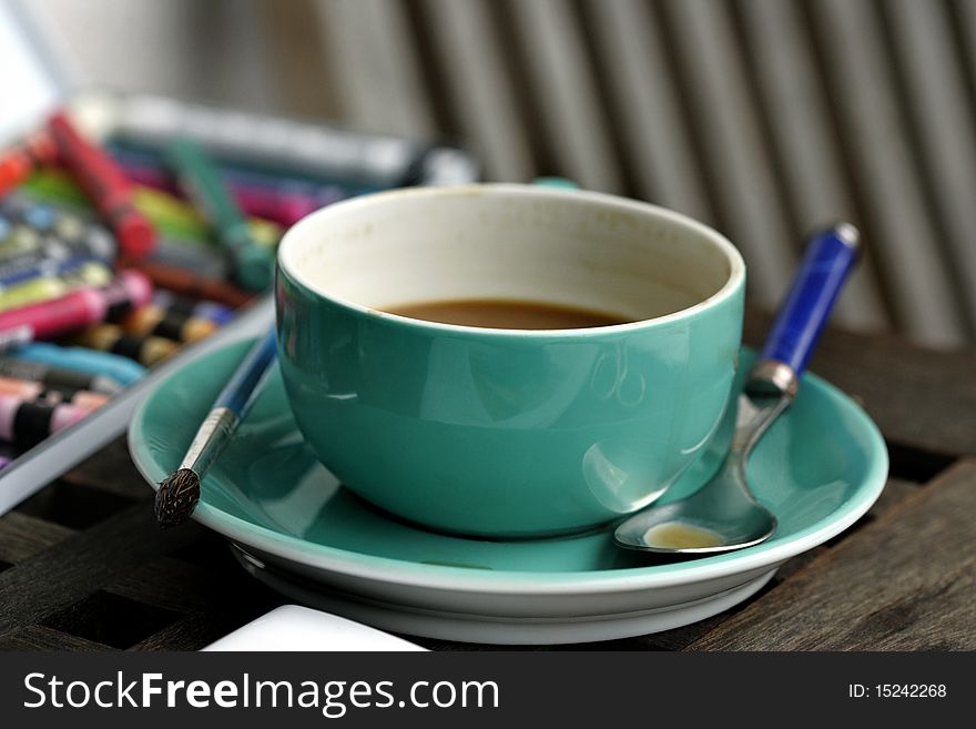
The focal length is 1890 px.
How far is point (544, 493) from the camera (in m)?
0.380
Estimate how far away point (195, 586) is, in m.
0.397
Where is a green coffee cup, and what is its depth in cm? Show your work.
Pixel: (499, 381)
Opposite edges: (280, 344), (735, 361)
Apparent size = √((735 − 280)² + (361 − 344)²) = 455 px
Real size ≈ 9.3 cm
Depth = focal length × real size ÷ apparent size = 1890 × 9.3 ÷ 455 = 38.6 cm
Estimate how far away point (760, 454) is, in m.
0.434
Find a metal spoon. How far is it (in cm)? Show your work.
Pixel: (753, 416)
Opposite edges: (682, 552), (851, 225)
Apparent size = √((851 − 682)² + (552 − 225)²) = 368 px
Real size ≈ 8.5 cm
Depth = focal length × real size ÷ apparent size = 1890 × 8.5 ÷ 368 = 43.7 cm
